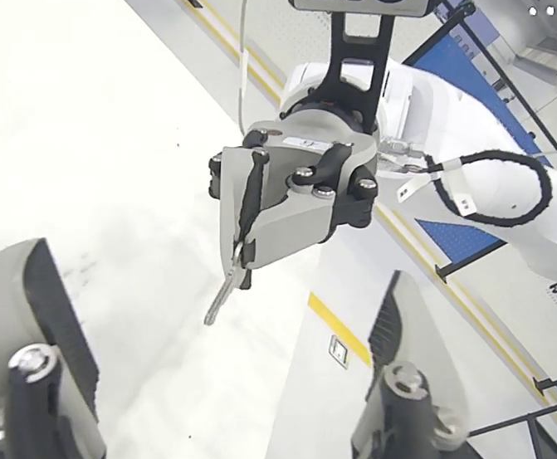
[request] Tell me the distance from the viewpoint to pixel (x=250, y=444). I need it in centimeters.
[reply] 32.7cm
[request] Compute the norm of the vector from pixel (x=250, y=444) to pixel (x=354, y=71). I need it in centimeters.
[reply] 30.0cm
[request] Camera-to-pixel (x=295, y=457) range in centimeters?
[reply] 140.9cm
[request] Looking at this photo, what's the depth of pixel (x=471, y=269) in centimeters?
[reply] 365.0cm
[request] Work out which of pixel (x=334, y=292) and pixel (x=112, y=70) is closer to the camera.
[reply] pixel (x=112, y=70)
